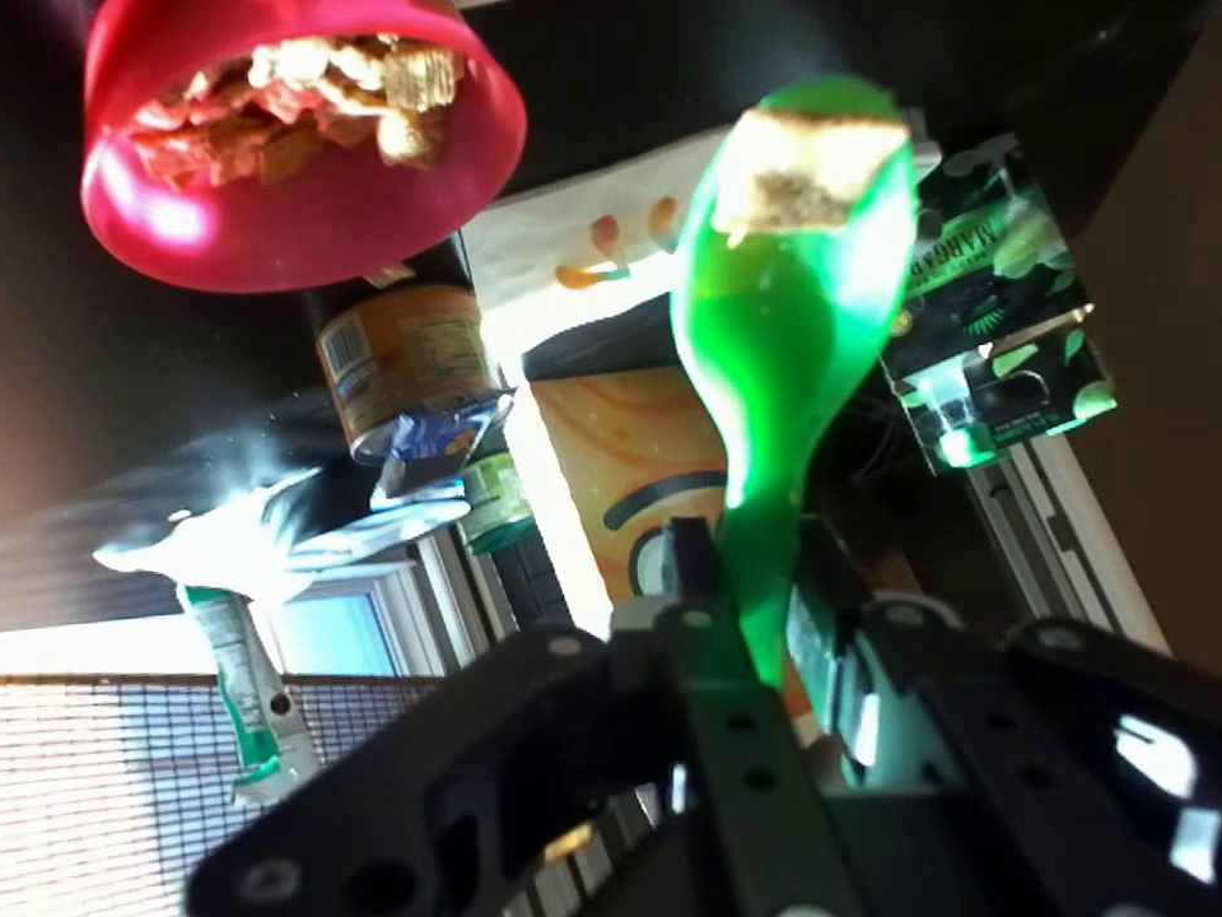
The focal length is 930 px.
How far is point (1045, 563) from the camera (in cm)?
167.7
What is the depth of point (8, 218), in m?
0.293
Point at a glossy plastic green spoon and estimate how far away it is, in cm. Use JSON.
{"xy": [788, 297], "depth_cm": 13.0}
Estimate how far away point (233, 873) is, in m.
0.083
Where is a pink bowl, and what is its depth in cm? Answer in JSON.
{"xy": [251, 237], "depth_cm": 32.2}
